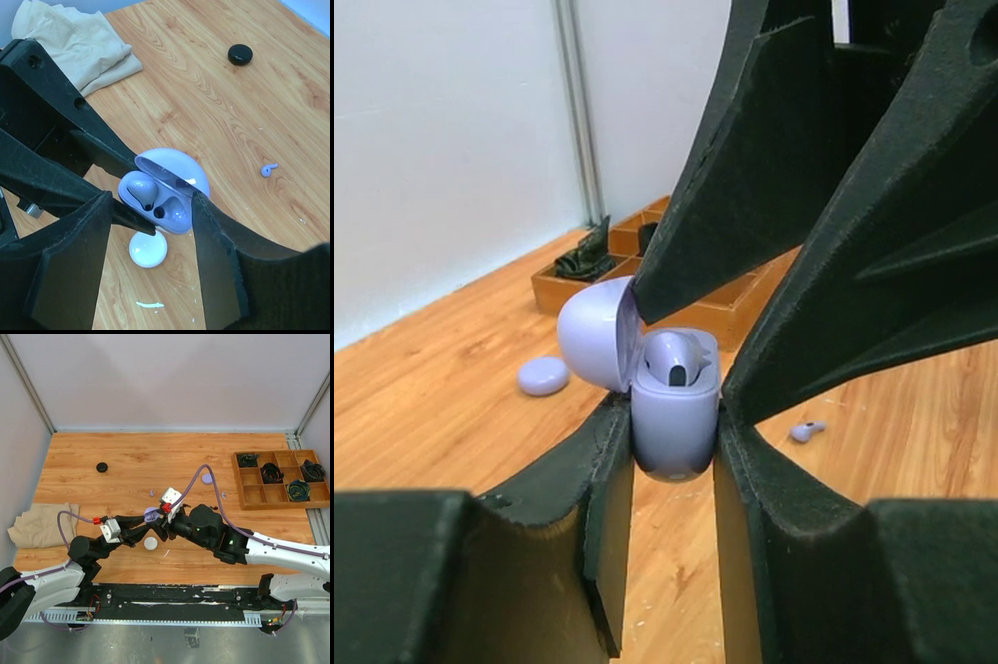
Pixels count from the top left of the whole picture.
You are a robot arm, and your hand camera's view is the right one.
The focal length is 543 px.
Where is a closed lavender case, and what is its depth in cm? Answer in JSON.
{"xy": [545, 375], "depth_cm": 51.6}
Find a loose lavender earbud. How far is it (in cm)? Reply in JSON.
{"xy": [807, 429], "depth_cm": 43.4}
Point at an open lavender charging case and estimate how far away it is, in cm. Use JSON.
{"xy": [676, 415], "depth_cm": 11.5}
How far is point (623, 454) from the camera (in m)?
0.109
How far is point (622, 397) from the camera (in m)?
0.132
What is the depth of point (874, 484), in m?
0.390
